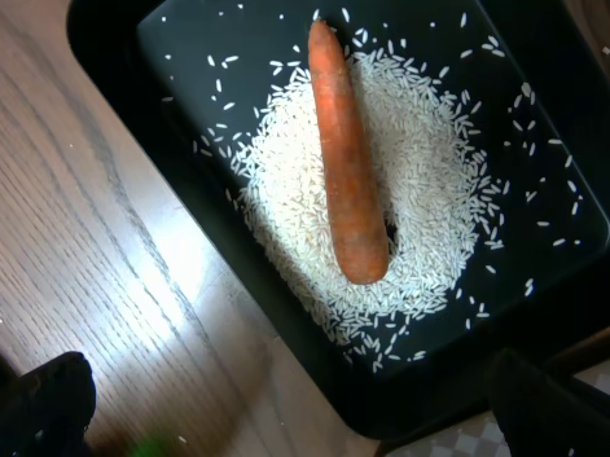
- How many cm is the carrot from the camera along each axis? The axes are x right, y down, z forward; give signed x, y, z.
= (3.5, -0.3, 21.1)
